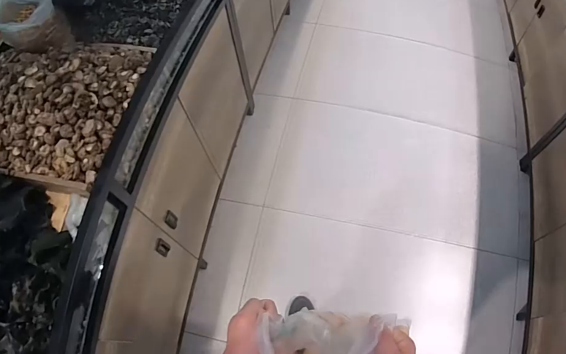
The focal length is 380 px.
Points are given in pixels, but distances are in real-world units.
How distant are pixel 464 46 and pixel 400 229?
131.0 centimetres

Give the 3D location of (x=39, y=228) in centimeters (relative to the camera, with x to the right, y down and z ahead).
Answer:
(-57.3, 8.9, 74.4)

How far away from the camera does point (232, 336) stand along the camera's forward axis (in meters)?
0.432

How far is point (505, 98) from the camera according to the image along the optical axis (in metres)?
1.868

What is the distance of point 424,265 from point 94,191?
4.397 ft

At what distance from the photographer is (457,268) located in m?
1.504

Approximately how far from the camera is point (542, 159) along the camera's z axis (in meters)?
1.470

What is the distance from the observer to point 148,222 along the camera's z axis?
3.326 feet

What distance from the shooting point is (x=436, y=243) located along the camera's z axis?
157.7 cm

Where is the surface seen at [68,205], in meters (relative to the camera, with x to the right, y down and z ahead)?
(-0.508, 0.044, 0.787)

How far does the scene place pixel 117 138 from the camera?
813mm

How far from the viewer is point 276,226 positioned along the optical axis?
164.1cm

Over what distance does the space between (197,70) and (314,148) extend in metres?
0.796

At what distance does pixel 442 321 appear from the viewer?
1.413m

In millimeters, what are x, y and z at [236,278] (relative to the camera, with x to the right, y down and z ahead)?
(-201, 425, 1555)
